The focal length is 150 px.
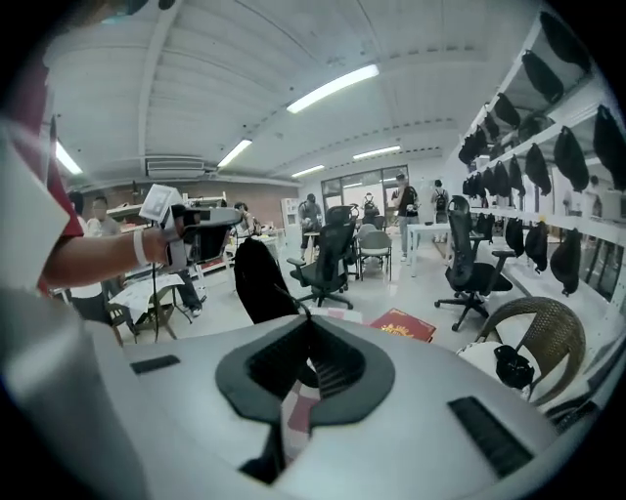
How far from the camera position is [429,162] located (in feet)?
11.269

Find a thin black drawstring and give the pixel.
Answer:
(301, 304)

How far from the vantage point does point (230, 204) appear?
13.322 feet

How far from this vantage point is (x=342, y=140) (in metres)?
3.202

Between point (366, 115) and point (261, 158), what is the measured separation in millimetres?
2903

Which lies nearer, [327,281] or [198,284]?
[327,281]

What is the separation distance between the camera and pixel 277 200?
5.313m

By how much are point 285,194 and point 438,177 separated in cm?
537.6

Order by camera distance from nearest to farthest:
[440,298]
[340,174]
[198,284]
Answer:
[440,298] → [198,284] → [340,174]

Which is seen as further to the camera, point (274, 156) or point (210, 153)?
point (274, 156)

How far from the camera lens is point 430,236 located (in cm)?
383.9

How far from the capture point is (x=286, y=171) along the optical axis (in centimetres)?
465.6

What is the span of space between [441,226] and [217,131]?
4250 mm

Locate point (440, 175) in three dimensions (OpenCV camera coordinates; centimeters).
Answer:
(393.0, -210.0, 339.8)

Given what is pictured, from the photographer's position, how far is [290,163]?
433.0 centimetres

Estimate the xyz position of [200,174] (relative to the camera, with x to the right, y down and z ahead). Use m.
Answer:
(-2.923, -1.817, 3.076)

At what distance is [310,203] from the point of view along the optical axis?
298.6cm

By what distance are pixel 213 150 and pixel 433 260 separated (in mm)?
5347
